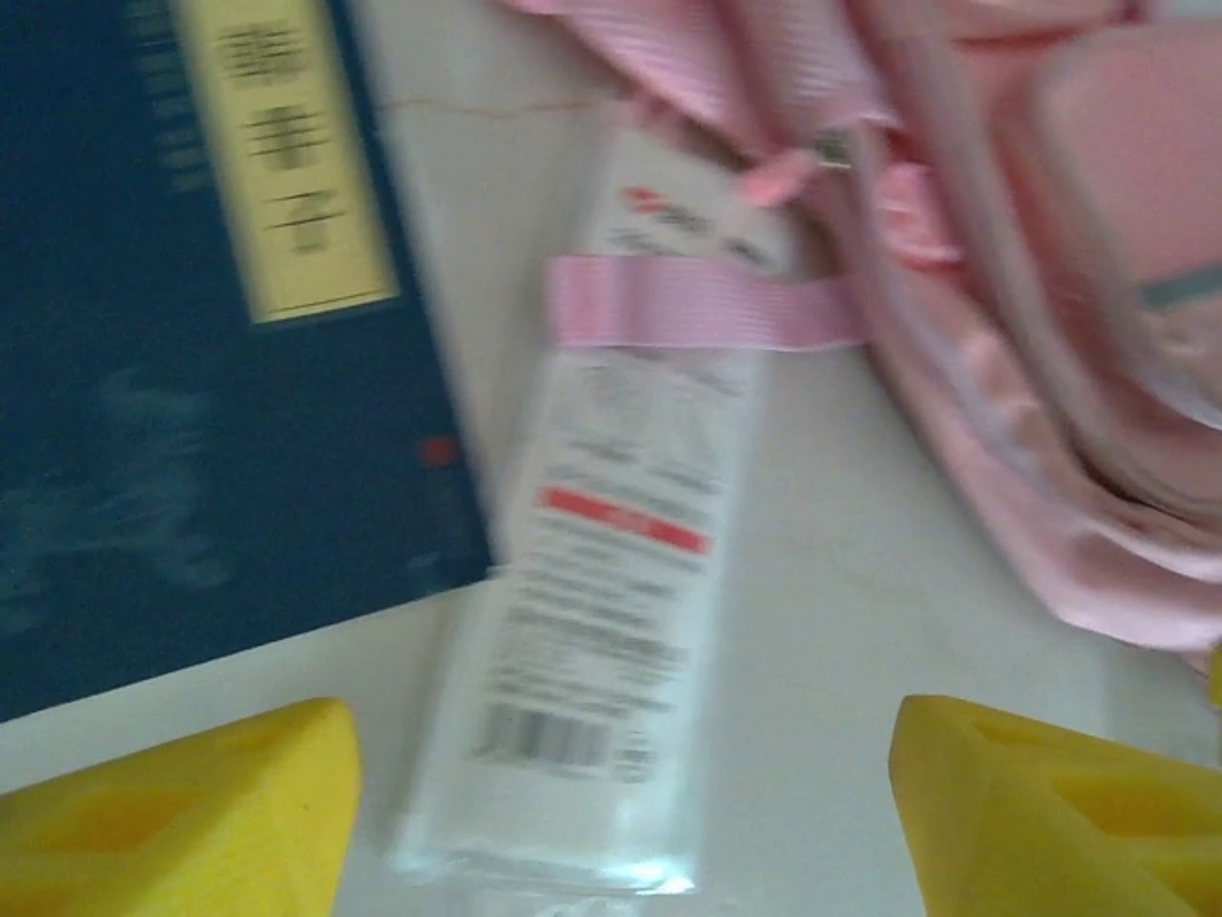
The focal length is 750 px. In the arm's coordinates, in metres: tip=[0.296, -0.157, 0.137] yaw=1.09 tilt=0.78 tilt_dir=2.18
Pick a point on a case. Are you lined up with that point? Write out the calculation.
Case: at (592, 593)
Spot straight below the gripper: (446, 670)
Offset right in the image ≈ 0.040 m
Offset up in the image ≈ 0.020 m
Image right, in the arm's axes = (cos(yaw), sin(yaw)) = (cos(1.09), sin(1.09)) = (0.462, 0.887)
Image up, in the arm's axes = (-sin(yaw), cos(yaw)) = (-0.887, 0.462)
Move = offset right × image right + offset up × image up = 0.040 × (0.462, 0.887) + 0.020 × (-0.887, 0.462) = (0.001, 0.045) m
New position = tip + move = (0.296, -0.157) + (0.001, 0.045) = (0.297, -0.112) m
Length of the move = √(0.001² + 0.045²) = 0.045 m
Lined up (within 0.02 m)? 0.045 ≥ 0.02, so no
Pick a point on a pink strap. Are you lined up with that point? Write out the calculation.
Pink strap: at (697, 302)
Spot straight below the gripper: (446, 670)
Offset right in the image ≈ 0.070 m
Offset up in the image ≈ 0.106 m
Image right, in the arm's axes = (cos(yaw), sin(yaw)) = (cos(1.09), sin(1.09)) = (0.462, 0.887)
Image up, in the arm's axes = (-sin(yaw), cos(yaw)) = (-0.887, 0.462)
Move = offset right × image right + offset up × image up = 0.070 × (0.462, 0.887) + 0.106 × (-0.887, 0.462) = (-0.062, 0.111) m
New position = tip + move = (0.296, -0.157) + (-0.062, 0.111) = (0.234, -0.046) m
Length of the move = √((-0.062)² + 0.111²) = 0.127 m
Lined up (within 0.02 m)? 0.127 ≥ 0.02, so no
